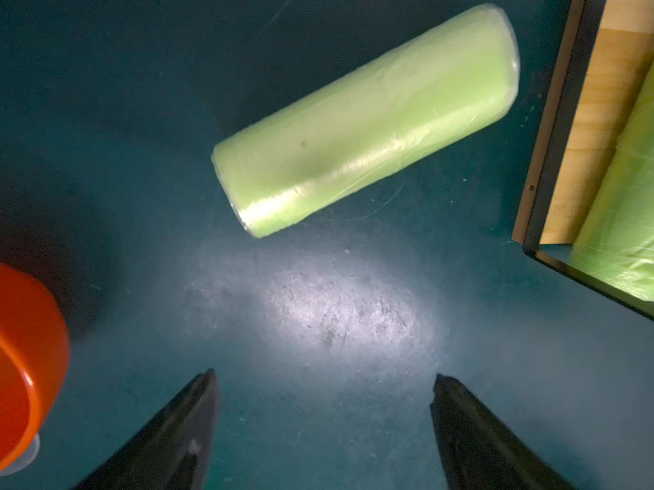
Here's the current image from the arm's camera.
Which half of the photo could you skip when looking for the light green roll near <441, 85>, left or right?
left

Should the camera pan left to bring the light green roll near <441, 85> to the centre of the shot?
no

